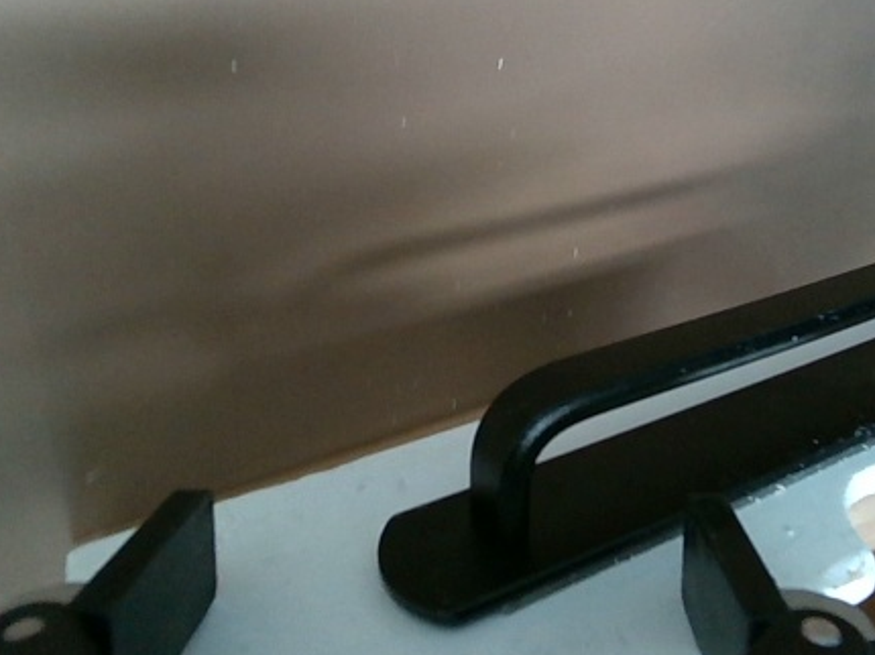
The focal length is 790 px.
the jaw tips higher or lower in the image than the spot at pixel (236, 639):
higher
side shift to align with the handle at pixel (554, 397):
right: 2.2 centimeters
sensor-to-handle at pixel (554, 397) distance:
16.4 centimeters
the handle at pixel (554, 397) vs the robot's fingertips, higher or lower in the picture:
higher
